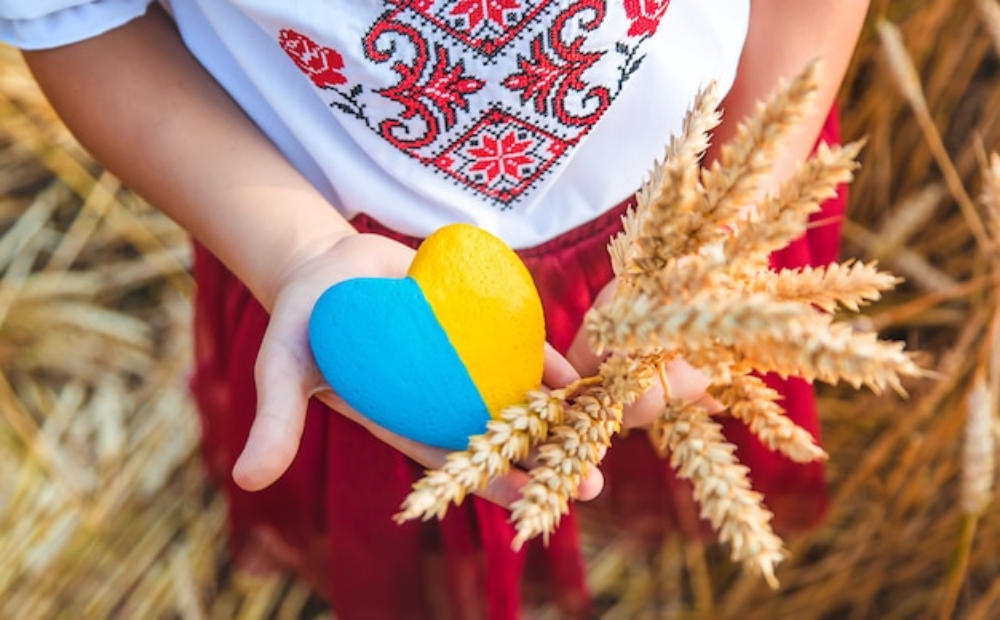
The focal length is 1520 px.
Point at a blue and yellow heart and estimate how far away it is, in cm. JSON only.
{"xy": [435, 339], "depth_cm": 52.0}
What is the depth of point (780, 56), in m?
0.60
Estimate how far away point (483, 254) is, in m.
0.52
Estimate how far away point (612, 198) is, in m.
0.61
